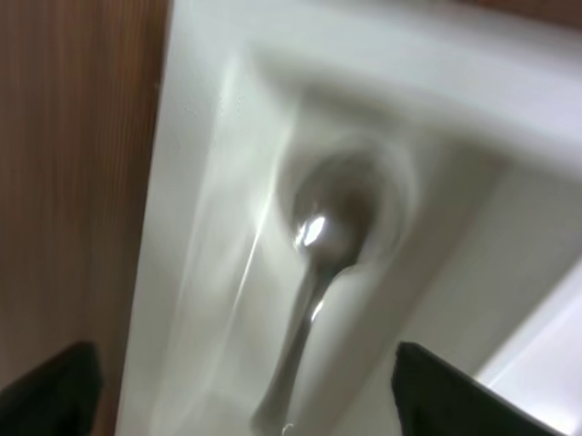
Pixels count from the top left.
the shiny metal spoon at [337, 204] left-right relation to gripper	right
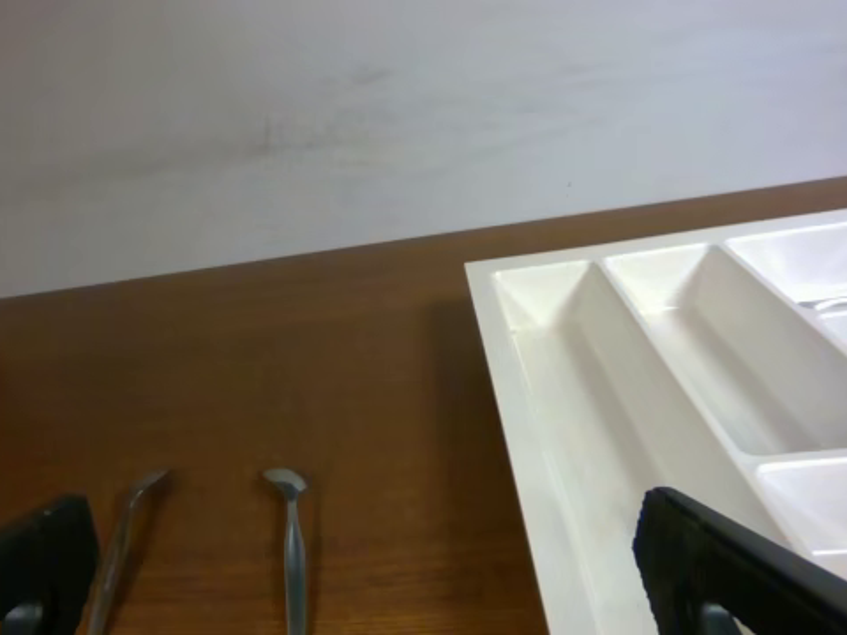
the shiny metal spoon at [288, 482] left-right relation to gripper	left
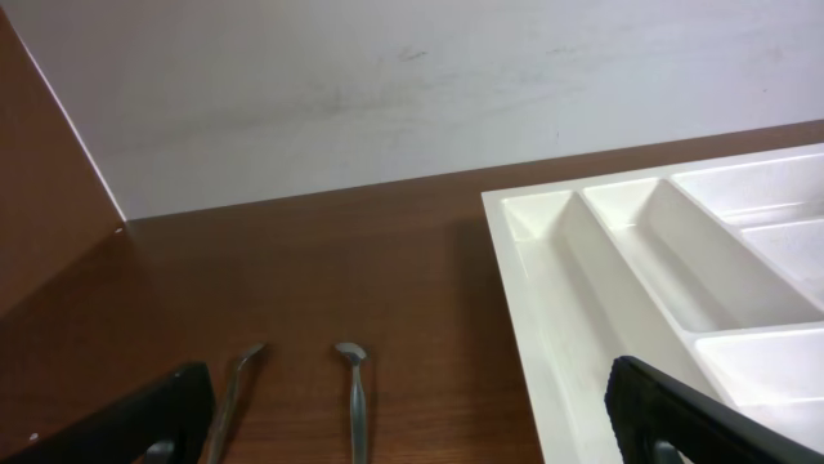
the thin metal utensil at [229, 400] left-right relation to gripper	left
